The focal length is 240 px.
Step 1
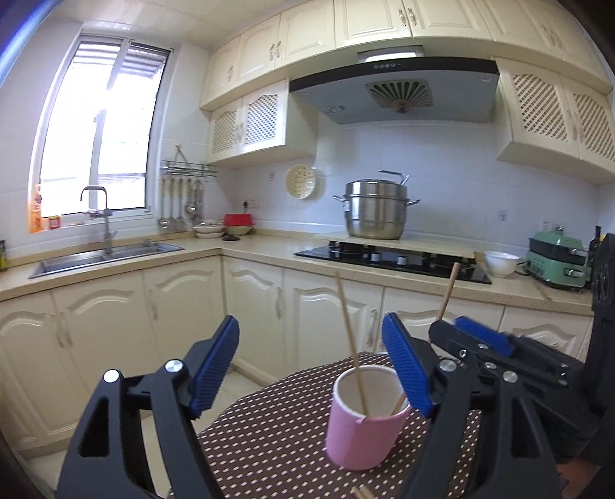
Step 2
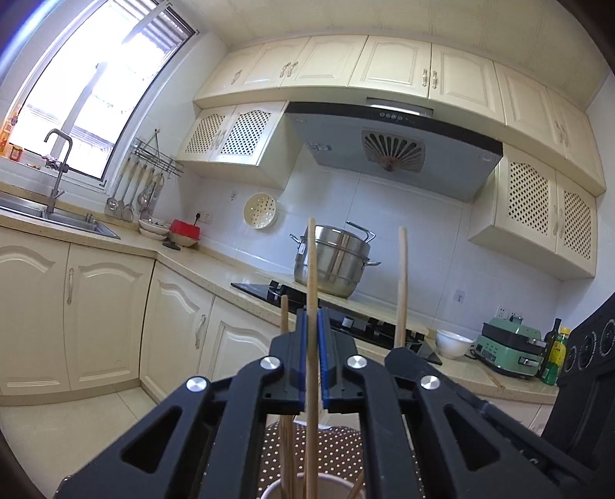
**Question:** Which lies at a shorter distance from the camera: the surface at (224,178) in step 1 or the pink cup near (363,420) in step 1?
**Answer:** The pink cup near (363,420) in step 1

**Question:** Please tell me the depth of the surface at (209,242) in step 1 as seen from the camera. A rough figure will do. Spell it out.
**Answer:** One hundred twenty-eight centimetres

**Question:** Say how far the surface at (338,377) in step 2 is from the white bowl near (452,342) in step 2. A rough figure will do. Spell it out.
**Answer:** Seventy-eight centimetres

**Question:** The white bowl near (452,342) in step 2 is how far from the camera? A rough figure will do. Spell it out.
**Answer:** Sixty-five centimetres

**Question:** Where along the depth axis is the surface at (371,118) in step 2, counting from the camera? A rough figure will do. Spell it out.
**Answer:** Seventy-three centimetres

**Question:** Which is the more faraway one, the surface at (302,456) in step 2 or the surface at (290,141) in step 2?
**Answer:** The surface at (290,141) in step 2

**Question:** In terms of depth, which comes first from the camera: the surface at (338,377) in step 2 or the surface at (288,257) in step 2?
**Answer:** The surface at (338,377) in step 2

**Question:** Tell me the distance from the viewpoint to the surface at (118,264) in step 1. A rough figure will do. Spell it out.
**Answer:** Sixty-eight centimetres

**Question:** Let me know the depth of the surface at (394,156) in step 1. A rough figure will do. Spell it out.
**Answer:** One hundred thirteen centimetres

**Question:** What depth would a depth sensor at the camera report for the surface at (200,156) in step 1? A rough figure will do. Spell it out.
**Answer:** One hundred forty-five centimetres

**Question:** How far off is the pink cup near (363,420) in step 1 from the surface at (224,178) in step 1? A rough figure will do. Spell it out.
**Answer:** One hundred eighty-two centimetres

